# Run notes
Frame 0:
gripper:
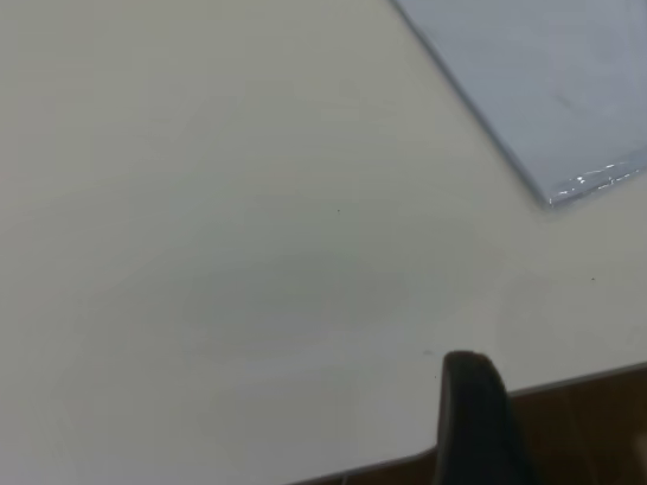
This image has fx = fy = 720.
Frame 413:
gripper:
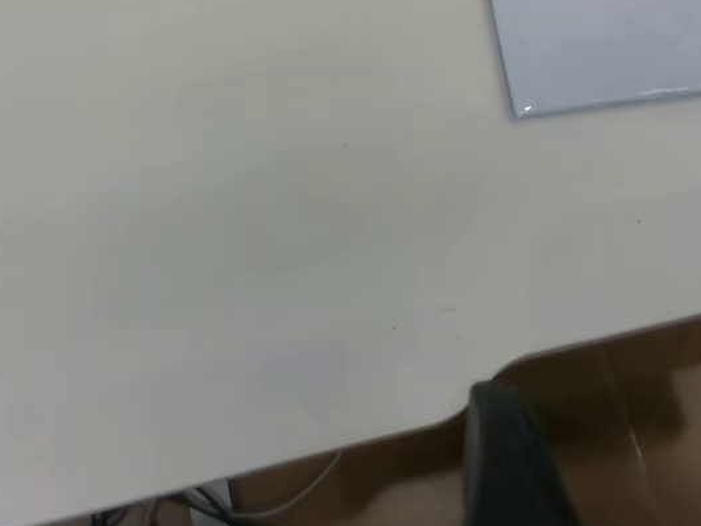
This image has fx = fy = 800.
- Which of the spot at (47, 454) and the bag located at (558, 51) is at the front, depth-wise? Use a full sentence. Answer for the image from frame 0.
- Of the spot at (47, 454) and the bag located at (558, 51), the lower depth value goes to the spot at (47, 454).
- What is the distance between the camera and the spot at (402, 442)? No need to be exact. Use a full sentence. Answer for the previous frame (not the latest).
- From where the picture was taken, the spot at (402, 442) is about 46 centimeters away.
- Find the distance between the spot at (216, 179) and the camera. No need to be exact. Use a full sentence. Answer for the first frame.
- Measured from the camera, the spot at (216, 179) is 54 centimeters away.
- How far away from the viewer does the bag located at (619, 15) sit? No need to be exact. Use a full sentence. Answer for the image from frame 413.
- The bag located at (619, 15) appears at a camera distance of 51 centimeters.
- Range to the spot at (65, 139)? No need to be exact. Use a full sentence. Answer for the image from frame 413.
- From where the picture was taken, the spot at (65, 139) is about 51 centimeters away.
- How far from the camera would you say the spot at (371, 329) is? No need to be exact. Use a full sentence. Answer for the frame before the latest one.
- The spot at (371, 329) has a depth from the camera of 49 centimeters.
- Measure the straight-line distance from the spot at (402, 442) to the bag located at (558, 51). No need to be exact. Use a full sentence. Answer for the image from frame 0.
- Going straight from the spot at (402, 442) to the bag located at (558, 51) covers 32 centimeters.
